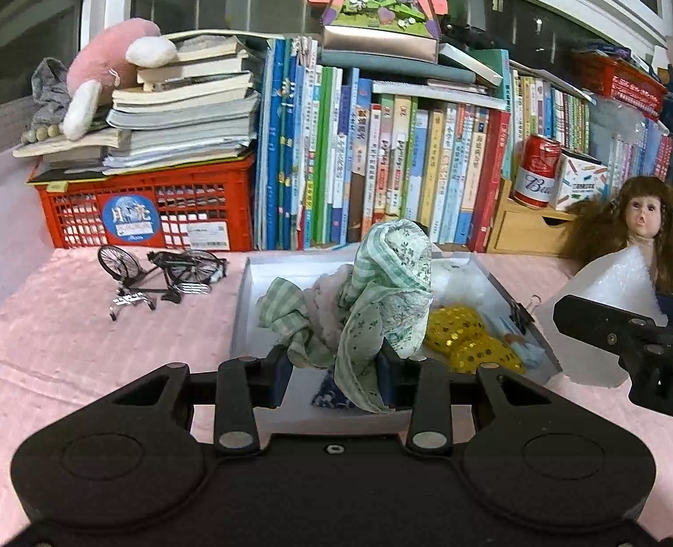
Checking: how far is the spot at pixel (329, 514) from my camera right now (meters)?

About 0.042 m.

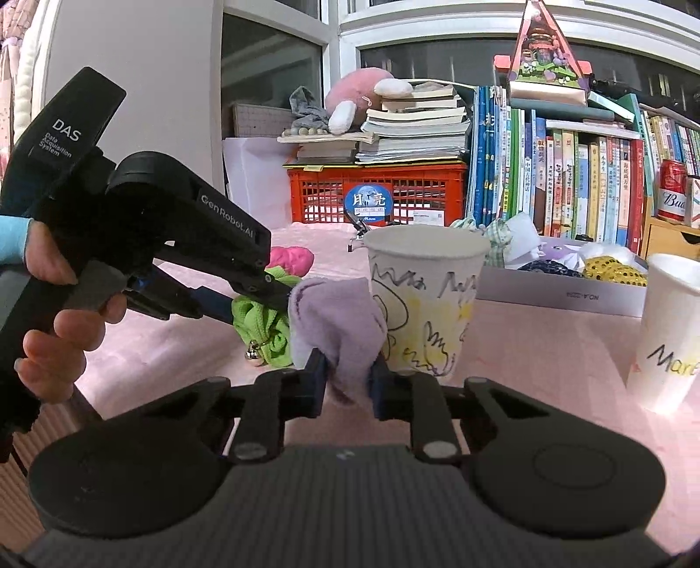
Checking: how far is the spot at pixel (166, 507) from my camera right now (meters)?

About 0.036 m.

